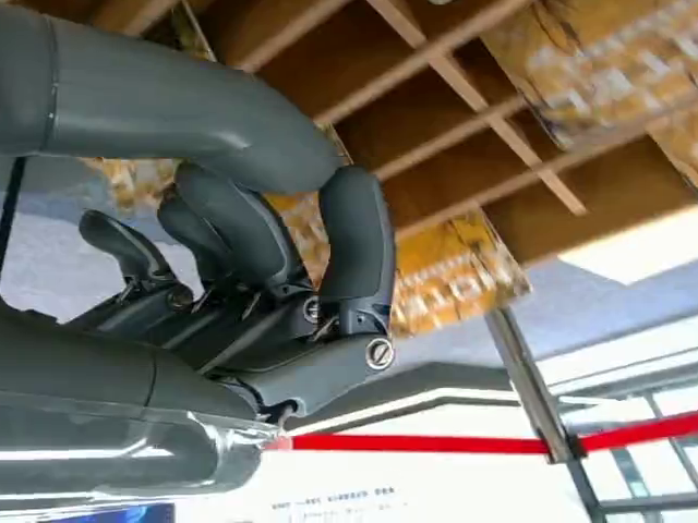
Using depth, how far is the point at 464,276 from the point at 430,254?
Approximately 0.017 metres.
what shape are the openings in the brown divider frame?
Rectangular, four-sided
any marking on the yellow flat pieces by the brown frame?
They have a blurry pattern of white blocky marks on a yellow-orange background.
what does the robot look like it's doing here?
It seems to be reaching its hand toward flat pieces in a divided brown frame, perhaps to pick or place one.
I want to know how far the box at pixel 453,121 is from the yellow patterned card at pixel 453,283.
Best guess: 0.068 metres.
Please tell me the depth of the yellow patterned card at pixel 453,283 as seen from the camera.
It's 0.203 metres away.
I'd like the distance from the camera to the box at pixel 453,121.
The depth is 0.169 metres.
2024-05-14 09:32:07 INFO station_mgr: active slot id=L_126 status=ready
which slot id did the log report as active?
The log reports the active slot id as L_126.
